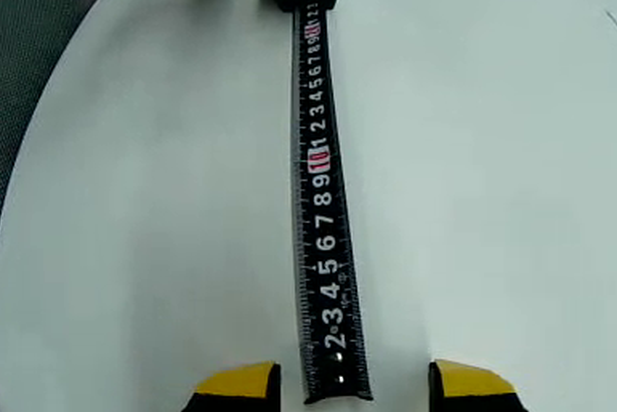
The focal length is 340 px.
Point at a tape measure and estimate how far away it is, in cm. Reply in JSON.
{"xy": [335, 366], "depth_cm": 11.8}
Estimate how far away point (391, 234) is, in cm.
15.5
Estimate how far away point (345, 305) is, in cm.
12.7
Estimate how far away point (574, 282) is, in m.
0.15
